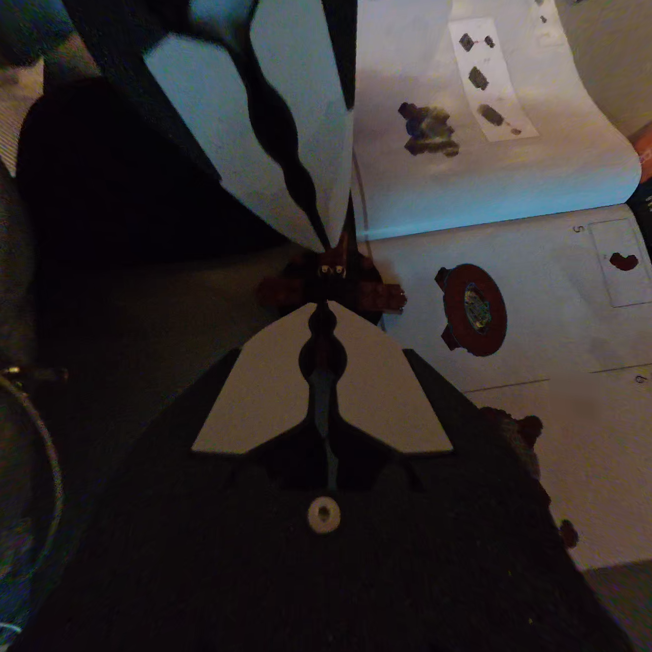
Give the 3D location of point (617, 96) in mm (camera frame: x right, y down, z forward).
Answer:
(202, -159, 190)

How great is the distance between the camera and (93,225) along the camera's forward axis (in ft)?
0.551

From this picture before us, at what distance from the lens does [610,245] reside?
0.560 ft

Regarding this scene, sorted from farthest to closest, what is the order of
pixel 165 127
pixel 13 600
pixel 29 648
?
pixel 13 600 → pixel 165 127 → pixel 29 648

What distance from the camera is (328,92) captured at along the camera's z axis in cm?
10.2

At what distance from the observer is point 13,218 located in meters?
0.141

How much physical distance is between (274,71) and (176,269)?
0.396ft

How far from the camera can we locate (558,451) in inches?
6.00

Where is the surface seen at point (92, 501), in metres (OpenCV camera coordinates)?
(-0.129, 0.096, 0.150)

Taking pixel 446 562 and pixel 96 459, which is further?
pixel 96 459

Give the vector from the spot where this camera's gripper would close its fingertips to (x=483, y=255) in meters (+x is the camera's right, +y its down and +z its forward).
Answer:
(0.100, -0.034, 0.029)

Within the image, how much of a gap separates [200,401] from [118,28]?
119mm

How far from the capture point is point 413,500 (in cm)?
5.1

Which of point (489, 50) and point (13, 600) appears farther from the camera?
point (489, 50)

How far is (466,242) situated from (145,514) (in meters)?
0.195

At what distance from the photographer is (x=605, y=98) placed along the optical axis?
190 millimetres

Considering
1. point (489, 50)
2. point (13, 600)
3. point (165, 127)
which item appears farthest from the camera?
point (489, 50)

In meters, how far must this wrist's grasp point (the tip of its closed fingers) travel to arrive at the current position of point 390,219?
0.077

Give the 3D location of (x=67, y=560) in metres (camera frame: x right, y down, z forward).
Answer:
(-0.138, 0.125, 0.146)

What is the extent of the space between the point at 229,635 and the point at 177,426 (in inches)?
1.72

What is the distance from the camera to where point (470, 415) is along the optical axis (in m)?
0.072

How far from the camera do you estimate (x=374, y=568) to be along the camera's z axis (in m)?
0.043

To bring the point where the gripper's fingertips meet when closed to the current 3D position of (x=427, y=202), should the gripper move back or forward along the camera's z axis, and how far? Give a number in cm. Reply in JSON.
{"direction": "forward", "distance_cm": 3.0}

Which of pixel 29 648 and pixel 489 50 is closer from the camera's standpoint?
pixel 29 648

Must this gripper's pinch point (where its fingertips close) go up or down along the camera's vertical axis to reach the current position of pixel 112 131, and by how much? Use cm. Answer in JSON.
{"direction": "up", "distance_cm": 11.0}

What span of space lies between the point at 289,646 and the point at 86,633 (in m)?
0.028

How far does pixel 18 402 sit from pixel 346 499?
0.165 metres
